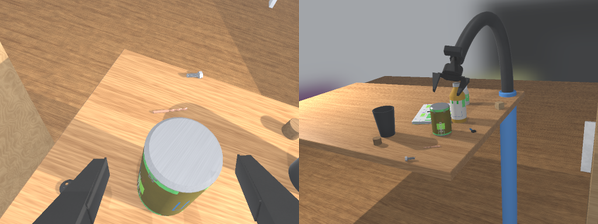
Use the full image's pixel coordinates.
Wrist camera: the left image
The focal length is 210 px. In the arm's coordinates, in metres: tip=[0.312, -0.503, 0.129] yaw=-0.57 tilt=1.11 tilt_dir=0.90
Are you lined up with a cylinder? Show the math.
Cylinder: pixel (293, 128)
Where the gripper would land if lowered vertically: (148, 211)
Gap right in the image ≈ 0.230 m
Gap up in the image ≈ 0.123 m
Image right, in the arm's axes = (cos(yaw), sin(yaw)) = (cos(-0.57), sin(-0.57)) = (0.842, -0.540)
Image up, in the arm's axes = (-sin(yaw), cos(yaw)) = (0.540, 0.842)
Move = gap right · image right + gap up · image up = 0.230 · (0.842, -0.540) + 0.123 · (0.540, 0.842) = (0.260, -0.021) m
Target = tip + move = (0.312, -0.503) + (0.260, -0.021) = (0.572, -0.524) m
Length of the move = √(0.260² + (-0.021)²) = 0.261 m
Lined up (within 0.02 m)? 0.261 ≥ 0.02, so no
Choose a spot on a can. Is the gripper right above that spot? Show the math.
Can: pixel (177, 165)
Where the gripper would land if lowered vertically: (148, 211)
Gap right in the image ≈ 0.013 m
Gap up in the image ≈ 0.015 m
Image right, in the arm's axes = (cos(yaw), sin(yaw)) = (cos(-0.57), sin(-0.57)) = (0.842, -0.540)
Image up, in the arm's axes = (-sin(yaw), cos(yaw)) = (0.540, 0.842)
Move = gap right · image right + gap up · image up = 0.013 · (0.842, -0.540) + 0.015 · (0.540, 0.842) = (0.019, 0.006) m
Target = tip + move = (0.312, -0.503) + (0.019, 0.006) = (0.331, -0.497) m
Length of the move = √(0.019² + 0.006²) = 0.01992 m
Lined up (within 0.02 m)? 0.01992 < 0.02, so yes
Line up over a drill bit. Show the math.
Drill bit: pixel (169, 110)
Where the gripper would land if lowered vertically: (148, 211)
Gap right in the image ≈ 0.027 m
Gap up in the image ≈ 0.152 m
Image right, in the arm's axes = (cos(yaw), sin(yaw)) = (cos(-0.57), sin(-0.57)) = (0.842, -0.540)
Image up, in the arm's axes = (-sin(yaw), cos(yaw)) = (0.540, 0.842)
Move = gap right · image right + gap up · image up = 0.027 · (0.842, -0.540) + 0.152 · (0.540, 0.842) = (0.105, 0.113) m
Target = tip + move = (0.312, -0.503) + (0.105, 0.113) = (0.417, -0.390) m
Length of the move = √(0.105² + 0.113²) = 0.154 m
Already lined up (within 0.02 m)? 0.154 ≥ 0.02, so no
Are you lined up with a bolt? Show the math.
Bolt: pixel (195, 75)
Where the gripper would land if lowered vertically: (148, 211)
Gap right in the image ≈ 0.079 m
Gap up in the image ≈ 0.238 m
Image right, in the arm's axes = (cos(yaw), sin(yaw)) = (cos(-0.57), sin(-0.57)) = (0.842, -0.540)
Image up, in the arm's axes = (-sin(yaw), cos(yaw)) = (0.540, 0.842)
Move = gap right · image right + gap up · image up = 0.079 · (0.842, -0.540) + 0.238 · (0.540, 0.842) = (0.195, 0.158) m
Target = tip + move = (0.312, -0.503) + (0.195, 0.158) = (0.507, -0.345) m
Length of the move = √(0.195² + 0.158²) = 0.251 m
Lined up (within 0.02 m)? 0.251 ≥ 0.02, so no
